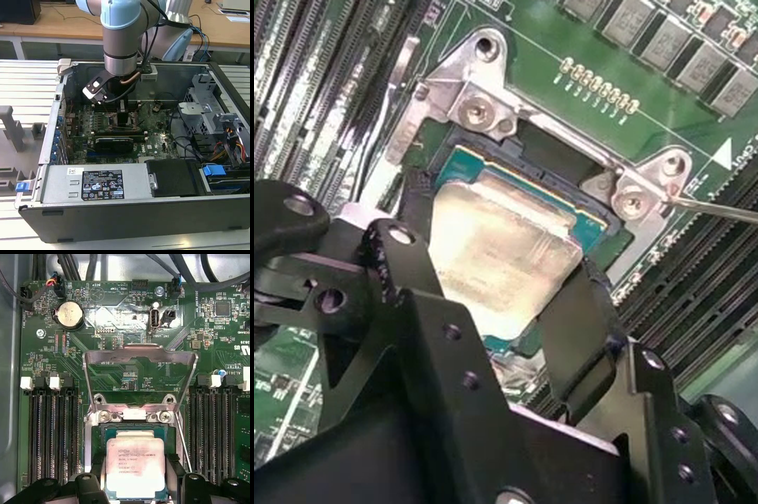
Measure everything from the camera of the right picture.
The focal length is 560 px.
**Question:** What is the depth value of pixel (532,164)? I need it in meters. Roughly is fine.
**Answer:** 0.14

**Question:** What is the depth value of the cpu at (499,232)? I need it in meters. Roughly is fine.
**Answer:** 0.14

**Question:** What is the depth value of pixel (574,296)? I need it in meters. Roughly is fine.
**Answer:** 0.15

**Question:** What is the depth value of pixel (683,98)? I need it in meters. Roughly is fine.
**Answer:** 0.14

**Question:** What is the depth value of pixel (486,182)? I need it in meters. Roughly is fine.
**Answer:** 0.14

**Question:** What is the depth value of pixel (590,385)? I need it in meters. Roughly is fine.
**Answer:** 0.12

